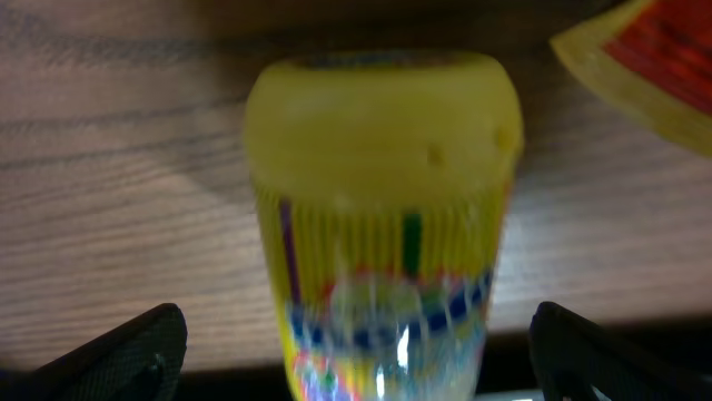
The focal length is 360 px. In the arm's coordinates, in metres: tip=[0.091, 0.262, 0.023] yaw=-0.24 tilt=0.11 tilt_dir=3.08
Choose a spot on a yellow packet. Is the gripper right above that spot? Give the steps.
Yellow packet: at (636, 51)
Spot straight below the gripper: (352, 331)
Offset right in the picture ≈ 0.062 m
Offset up in the picture ≈ 0.068 m
Picture right, in the arm's axes = (cos(yaw), sin(yaw)) = (cos(-0.24), sin(-0.24)) = (0.971, -0.238)
Picture up, in the arm's axes = (-sin(yaw), cos(yaw)) = (0.238, 0.971)
Move = offset right × picture right + offset up × picture up = 0.062 × (0.971, -0.238) + 0.068 × (0.238, 0.971) = (0.076, 0.051) m
Goal = tip + move = (0.091, 0.262) + (0.076, 0.051) = (0.167, 0.313) m
Length of the move = √(0.076² + 0.051²) = 0.092 m
Lined up (within 0.02 m)? 0.092 ≥ 0.02, so no
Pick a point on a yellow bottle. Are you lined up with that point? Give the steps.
Yellow bottle: at (384, 128)
Spot straight below the gripper: (352, 331)
Offset right in the picture ≈ 0.006 m
Offset up in the picture ≈ 0.058 m
Picture right, in the arm's axes = (cos(yaw), sin(yaw)) = (cos(-0.24), sin(-0.24)) = (0.971, -0.238)
Picture up, in the arm's axes = (-sin(yaw), cos(yaw)) = (0.238, 0.971)
Move = offset right × picture right + offset up × picture up = 0.006 × (0.971, -0.238) + 0.058 × (0.238, 0.971) = (0.020, 0.055) m
Goal = tip + move = (0.091, 0.262) + (0.020, 0.055) = (0.111, 0.317) m
Length of the move = √(0.020² + 0.055²) = 0.059 m
Lined up (within 0.02 m)? 0.059 ≥ 0.02, so no
